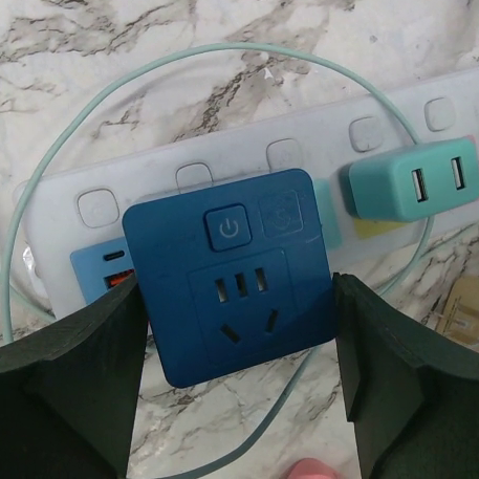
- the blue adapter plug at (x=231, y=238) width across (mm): 57
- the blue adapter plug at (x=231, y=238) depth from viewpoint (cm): 12.4
